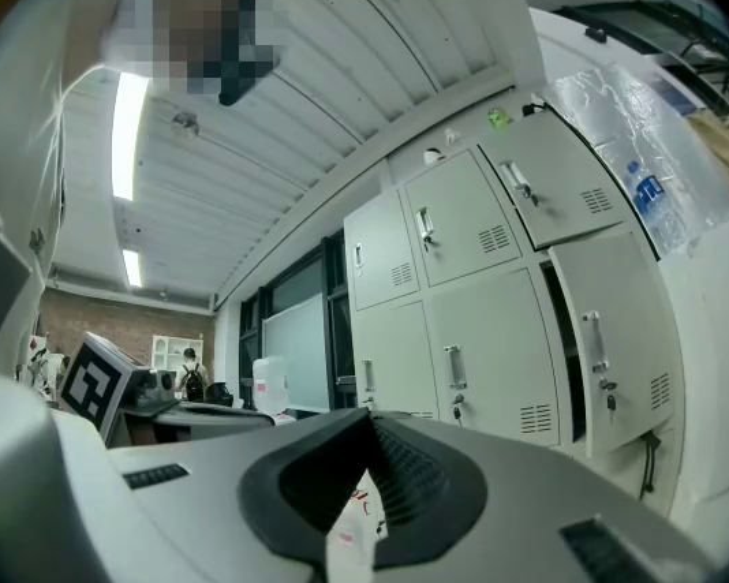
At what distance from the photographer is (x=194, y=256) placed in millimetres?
2520

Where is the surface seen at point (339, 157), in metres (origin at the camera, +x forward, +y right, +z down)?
(1.658, -0.223, -1.181)

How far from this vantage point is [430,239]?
58.3cm

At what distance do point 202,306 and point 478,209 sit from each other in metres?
5.00

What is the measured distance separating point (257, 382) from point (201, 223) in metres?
1.95

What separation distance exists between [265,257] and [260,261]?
143 millimetres

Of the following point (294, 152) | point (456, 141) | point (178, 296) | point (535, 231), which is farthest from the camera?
point (178, 296)

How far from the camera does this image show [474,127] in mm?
1044

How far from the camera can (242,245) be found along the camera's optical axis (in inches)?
100.81

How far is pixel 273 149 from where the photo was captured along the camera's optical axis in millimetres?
1473

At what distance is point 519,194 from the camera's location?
425 mm

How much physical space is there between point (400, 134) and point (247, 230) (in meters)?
2.00

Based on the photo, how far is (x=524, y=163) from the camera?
0.43 metres

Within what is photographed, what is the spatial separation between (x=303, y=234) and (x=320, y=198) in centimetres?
45.9

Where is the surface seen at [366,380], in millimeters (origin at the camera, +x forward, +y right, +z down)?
(638, 6, 291)

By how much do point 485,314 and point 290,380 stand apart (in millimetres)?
2363

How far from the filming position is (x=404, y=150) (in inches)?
54.40

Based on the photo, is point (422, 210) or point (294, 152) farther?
point (294, 152)

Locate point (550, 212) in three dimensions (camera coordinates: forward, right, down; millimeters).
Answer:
(373, 436, -196)

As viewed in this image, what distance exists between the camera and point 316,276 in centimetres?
239.6

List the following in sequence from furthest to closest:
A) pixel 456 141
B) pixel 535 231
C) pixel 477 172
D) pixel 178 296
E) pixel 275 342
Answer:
pixel 178 296 > pixel 275 342 > pixel 456 141 > pixel 477 172 > pixel 535 231

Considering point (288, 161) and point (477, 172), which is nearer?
point (477, 172)

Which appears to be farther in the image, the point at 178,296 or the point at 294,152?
the point at 178,296
